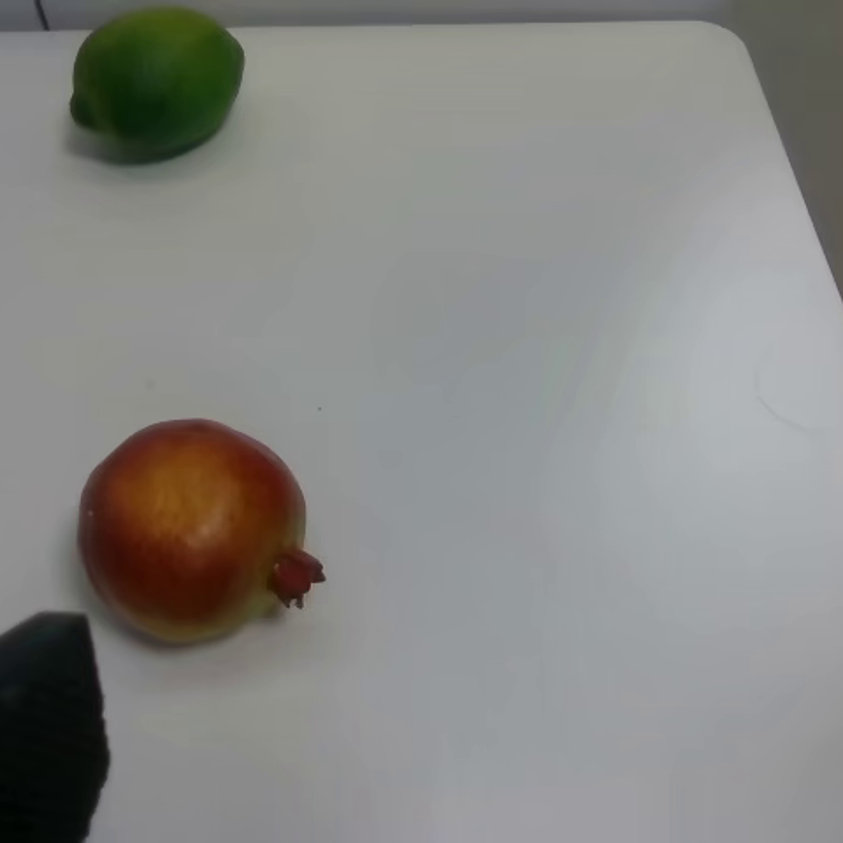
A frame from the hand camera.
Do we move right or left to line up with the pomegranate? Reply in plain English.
Aligning the TCP with the pomegranate requires a shift to the left.
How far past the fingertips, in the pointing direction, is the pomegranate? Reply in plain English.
Ignoring sideways offset, the pomegranate is ahead of the fingertips along the approach axis by 20.1 cm.
